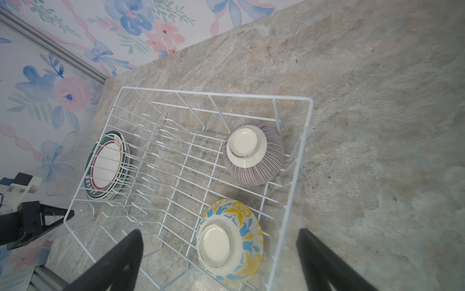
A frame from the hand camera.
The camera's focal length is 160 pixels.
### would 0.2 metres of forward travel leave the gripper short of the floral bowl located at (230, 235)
Nope

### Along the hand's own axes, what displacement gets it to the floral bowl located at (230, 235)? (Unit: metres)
In the gripper frame, the offset from the fingertips to the floral bowl located at (230, 235) is 0.017 metres right, 0.127 metres down and 0.093 metres forward.

